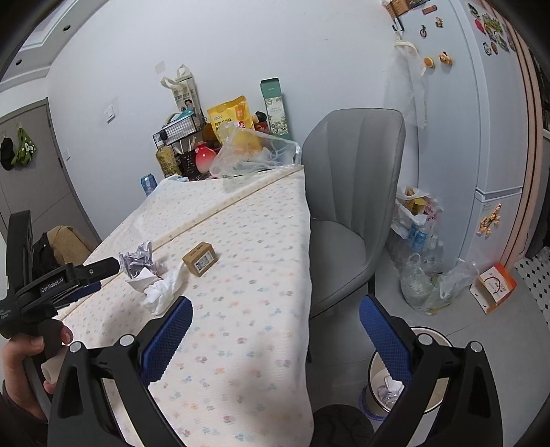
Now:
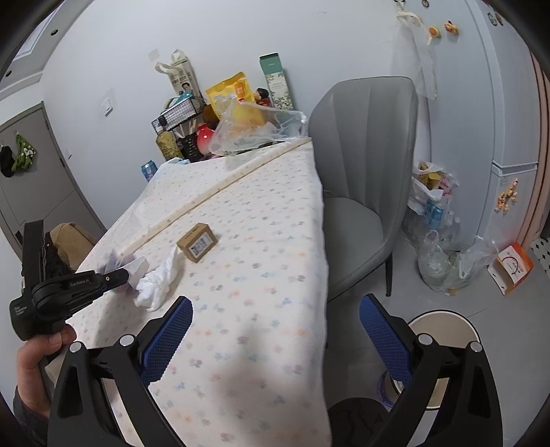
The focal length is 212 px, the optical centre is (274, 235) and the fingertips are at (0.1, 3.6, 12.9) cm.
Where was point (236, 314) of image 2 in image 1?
[236, 320]
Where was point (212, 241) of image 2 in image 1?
[213, 259]
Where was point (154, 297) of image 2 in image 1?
[158, 303]
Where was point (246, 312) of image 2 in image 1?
[244, 319]
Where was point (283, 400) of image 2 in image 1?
[274, 387]
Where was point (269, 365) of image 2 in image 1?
[262, 360]
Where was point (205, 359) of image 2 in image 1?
[208, 356]
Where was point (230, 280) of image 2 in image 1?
[230, 292]
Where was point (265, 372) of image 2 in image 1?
[258, 366]
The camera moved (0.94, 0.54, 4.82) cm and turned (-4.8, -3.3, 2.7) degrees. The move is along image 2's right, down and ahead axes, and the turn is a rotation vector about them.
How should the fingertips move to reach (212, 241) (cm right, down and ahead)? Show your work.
Match in image 1: (213, 259)
Lens distortion: small
With the camera's turn undone = (213, 259) rotated by (4.8, 3.3, -2.7) degrees = (227, 243)
Disparity in x = 227 - 212 = 15 px
Pixels from centre = 227 - 274 = -47 px
Depth = (focal length · move right - pixels from centre · move ahead) / disparity = (212 · 0.94 - (-47) · 4.82) / 15 = (199.28 - (-226.54)) / 15 = 425.82 / 15 = 28.4 cm
Right of the camera ≈ -8.6 cm
Down from the camera ≈ 0.8 cm
Offset = (right, down, depth) - fingertips = (-8.6, 0.8, 28.4) - (0.1, 3.6, 12.9) = (-8.7, -2.8, 15.5) cm
Would closing now pinch that exact spot? no
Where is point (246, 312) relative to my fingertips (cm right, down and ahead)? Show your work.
Match in image 1: (244, 319)
Lens distortion: small
With the camera's turn undone = (244, 319) rotated by (4.8, 3.3, -2.7) degrees = (260, 300)
Disparity in x = 260 - 246 = 14 px
Pixels from centre = 260 - 274 = -14 px
Depth = (focal length · move right - pixels from centre · move ahead) / disparity = (212 · 0.94 - (-14) · 4.82) / 14 = (199.28 - (-67.48)) / 14 = 266.76 / 14 = 19.1 cm
Right of the camera ≈ -2.7 cm
Down from the camera ≈ 7.3 cm
Offset = (right, down, depth) - fingertips = (-2.7, 7.3, 19.1) - (0.1, 3.6, 12.9) = (-2.8, 3.7, 6.2) cm
Would closing now pinch that exact spot? no
